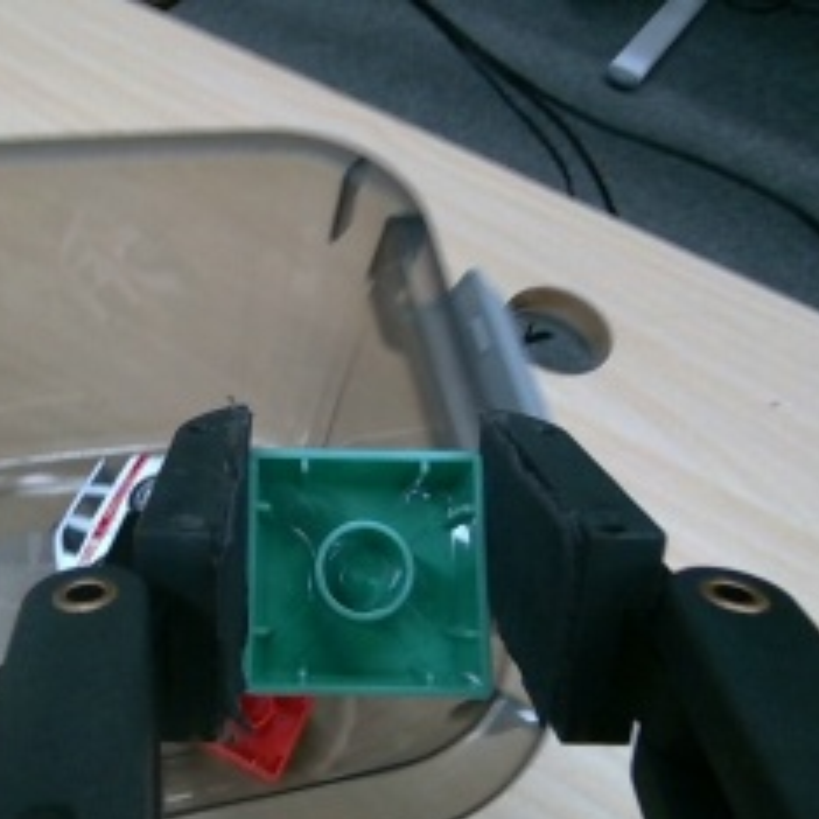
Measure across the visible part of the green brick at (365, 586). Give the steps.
Real size ≈ 3.0 cm
Opposite edges: (365, 453), (365, 691)
Apparent size = 691 - 453 = 238 px
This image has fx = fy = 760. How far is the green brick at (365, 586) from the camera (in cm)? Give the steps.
Depth = focal length × real size / apparent size = 760 × 3.0 / 238 = 9.6 cm
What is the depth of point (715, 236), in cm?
131.0
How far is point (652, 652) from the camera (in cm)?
7.2
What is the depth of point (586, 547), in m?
0.072
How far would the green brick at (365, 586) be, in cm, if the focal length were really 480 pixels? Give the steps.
Depth = focal length × real size / apparent size = 480 × 3.0 / 238 = 6.1 cm
